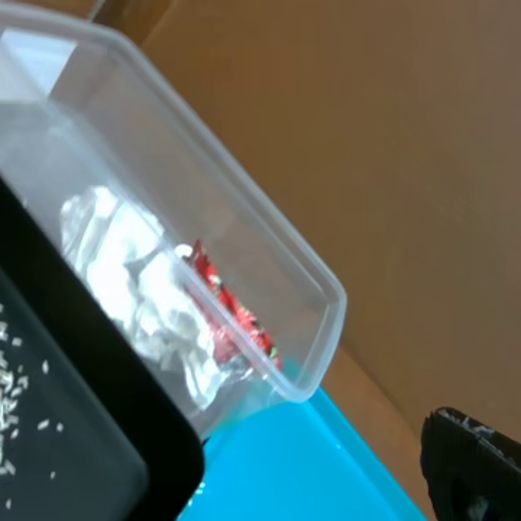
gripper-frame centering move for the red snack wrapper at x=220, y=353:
1.3 centimeters right / 11.9 centimeters down.
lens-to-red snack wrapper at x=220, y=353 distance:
31.0 centimeters.
